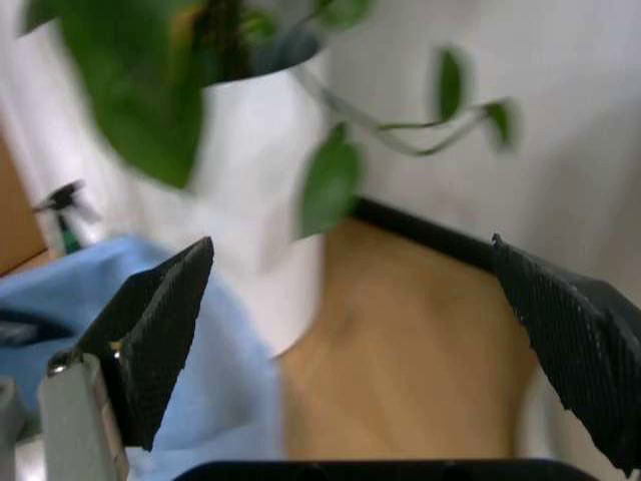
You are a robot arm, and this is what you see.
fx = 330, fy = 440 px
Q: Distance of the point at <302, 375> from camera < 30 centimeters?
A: No
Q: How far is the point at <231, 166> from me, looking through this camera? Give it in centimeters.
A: Roughly 46.1 centimeters
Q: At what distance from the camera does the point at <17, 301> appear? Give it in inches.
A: Roughly 11.2 inches
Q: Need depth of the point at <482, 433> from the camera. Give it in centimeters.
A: Roughly 54.0 centimeters
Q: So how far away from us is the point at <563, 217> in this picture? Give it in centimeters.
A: Roughly 66.5 centimeters
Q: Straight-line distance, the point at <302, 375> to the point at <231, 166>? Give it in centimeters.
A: Roughly 32.6 centimeters
